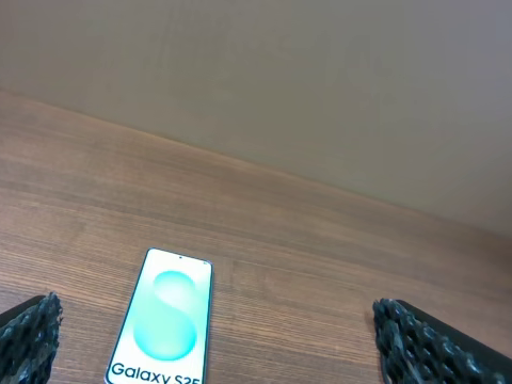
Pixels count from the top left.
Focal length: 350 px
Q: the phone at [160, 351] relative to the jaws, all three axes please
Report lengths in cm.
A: 4.7 to the left, then 15.0 down, then 11.0 forward
